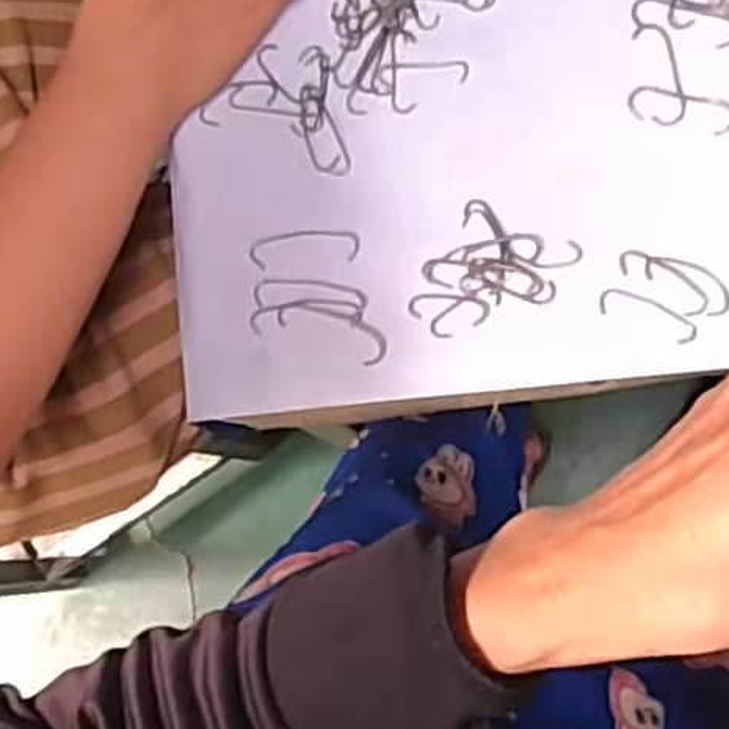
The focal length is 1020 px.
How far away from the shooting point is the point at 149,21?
1.428 feet

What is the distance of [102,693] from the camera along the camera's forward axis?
317 millimetres

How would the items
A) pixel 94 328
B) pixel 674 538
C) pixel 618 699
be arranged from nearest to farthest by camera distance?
pixel 674 538
pixel 94 328
pixel 618 699

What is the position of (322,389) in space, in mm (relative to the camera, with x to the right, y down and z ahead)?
(-19, 11, 446)

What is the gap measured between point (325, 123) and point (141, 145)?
0.278 feet

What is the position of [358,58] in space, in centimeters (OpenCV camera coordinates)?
(-0.3, -14.1, 47.1)

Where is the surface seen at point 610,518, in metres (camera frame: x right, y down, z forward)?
(0.064, 0.040, 0.266)

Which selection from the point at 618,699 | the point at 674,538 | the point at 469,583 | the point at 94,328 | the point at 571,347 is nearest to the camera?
the point at 674,538

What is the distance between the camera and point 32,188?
402 mm

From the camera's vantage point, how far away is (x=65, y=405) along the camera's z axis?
0.506 m

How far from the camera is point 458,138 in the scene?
46.1cm

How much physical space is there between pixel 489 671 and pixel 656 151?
0.876 ft

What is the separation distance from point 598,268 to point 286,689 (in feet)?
0.770

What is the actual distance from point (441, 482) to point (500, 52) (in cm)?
25.1

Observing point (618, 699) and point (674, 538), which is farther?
point (618, 699)

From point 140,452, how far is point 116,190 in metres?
0.155

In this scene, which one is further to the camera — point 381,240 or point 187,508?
point 187,508

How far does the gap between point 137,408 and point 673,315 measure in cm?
26.6

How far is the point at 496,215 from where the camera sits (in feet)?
1.484

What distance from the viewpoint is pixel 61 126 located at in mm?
412

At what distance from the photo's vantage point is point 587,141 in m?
0.455

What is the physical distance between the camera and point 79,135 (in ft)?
1.354

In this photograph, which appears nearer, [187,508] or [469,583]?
[469,583]
